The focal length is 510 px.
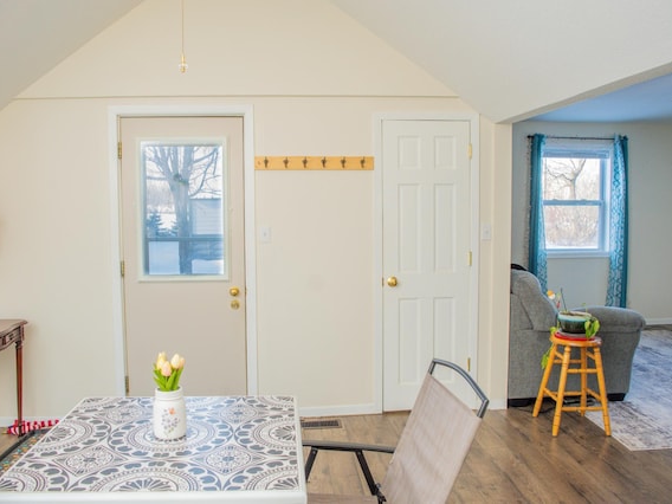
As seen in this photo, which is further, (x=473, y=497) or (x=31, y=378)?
(x=31, y=378)

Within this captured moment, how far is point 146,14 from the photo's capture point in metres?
3.29

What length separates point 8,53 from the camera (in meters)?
2.78

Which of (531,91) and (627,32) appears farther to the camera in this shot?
(531,91)

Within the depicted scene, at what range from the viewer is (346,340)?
11.7ft

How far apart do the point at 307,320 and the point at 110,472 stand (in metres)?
2.12

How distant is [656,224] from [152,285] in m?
5.94

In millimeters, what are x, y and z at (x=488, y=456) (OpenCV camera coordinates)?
(889, 1196, 3044)

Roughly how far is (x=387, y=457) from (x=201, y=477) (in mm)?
1801

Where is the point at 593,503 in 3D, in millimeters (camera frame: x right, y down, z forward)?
(1261, 1234, 2565)

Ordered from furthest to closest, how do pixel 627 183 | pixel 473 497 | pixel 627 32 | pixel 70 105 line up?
1. pixel 627 183
2. pixel 70 105
3. pixel 473 497
4. pixel 627 32

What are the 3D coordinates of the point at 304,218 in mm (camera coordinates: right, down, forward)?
(-214, -228, 3481)

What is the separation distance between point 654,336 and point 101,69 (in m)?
6.10

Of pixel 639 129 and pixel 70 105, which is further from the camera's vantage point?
pixel 639 129

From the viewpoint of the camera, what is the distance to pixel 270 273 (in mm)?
3470

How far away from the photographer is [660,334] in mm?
5990

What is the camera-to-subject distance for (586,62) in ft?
7.85

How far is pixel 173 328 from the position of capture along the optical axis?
11.3 ft

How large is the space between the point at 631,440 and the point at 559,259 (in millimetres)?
3309

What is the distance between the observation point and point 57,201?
3.32 metres

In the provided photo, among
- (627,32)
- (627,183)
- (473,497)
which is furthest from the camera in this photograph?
(627,183)

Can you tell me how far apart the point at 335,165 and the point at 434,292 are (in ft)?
3.70

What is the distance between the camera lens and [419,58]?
3397mm
